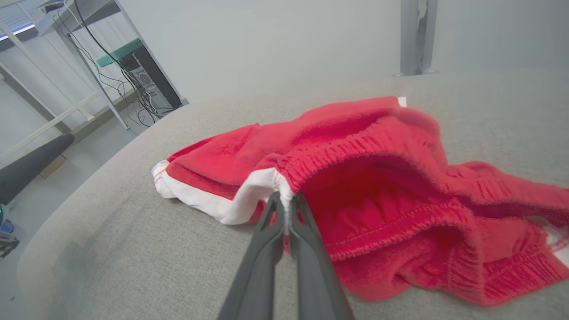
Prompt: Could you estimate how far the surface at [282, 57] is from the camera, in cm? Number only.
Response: 66.3

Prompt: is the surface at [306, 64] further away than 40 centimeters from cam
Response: yes

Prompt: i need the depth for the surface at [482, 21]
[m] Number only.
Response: 0.417

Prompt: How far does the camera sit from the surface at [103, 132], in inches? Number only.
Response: 63.8

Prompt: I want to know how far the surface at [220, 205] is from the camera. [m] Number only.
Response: 0.188

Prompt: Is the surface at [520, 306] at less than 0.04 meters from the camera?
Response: no

